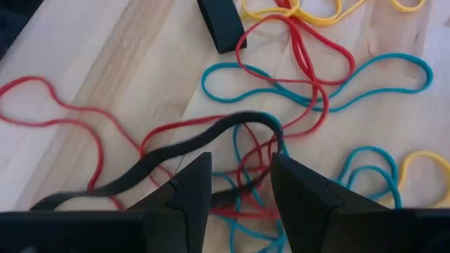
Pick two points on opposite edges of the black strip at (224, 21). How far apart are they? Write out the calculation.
True size: about 2.1 cm
Edge pixels: (208, 28), (238, 16)
Apparent size = sqrt((238 - 208)^2 + (28 - 16)^2) = 32 px
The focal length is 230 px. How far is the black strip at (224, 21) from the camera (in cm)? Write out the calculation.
Depth = focal length * true size / apparent size = 230 * 2.1 / 32 = 15.1 cm
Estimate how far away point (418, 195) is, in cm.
13.0
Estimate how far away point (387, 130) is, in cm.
14.1
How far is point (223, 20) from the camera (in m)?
0.147
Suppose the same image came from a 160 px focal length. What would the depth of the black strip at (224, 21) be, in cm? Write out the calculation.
Depth = focal length * true size / apparent size = 160 * 2.1 / 32 = 10.5 cm
